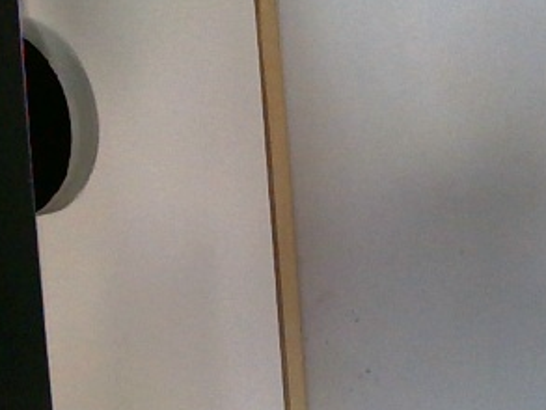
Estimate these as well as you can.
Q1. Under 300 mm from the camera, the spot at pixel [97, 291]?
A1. Yes

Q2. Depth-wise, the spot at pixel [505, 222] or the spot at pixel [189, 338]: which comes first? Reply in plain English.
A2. The spot at pixel [189, 338] is closer to the camera.

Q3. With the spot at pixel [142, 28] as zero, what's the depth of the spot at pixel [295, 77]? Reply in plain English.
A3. Approximately 63 mm.

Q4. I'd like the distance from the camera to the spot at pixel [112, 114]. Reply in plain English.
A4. Its depth is about 164 mm.

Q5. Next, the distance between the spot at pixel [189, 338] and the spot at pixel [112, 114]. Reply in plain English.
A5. Approximately 59 mm.

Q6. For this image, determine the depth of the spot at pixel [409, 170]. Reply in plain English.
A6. About 225 mm.

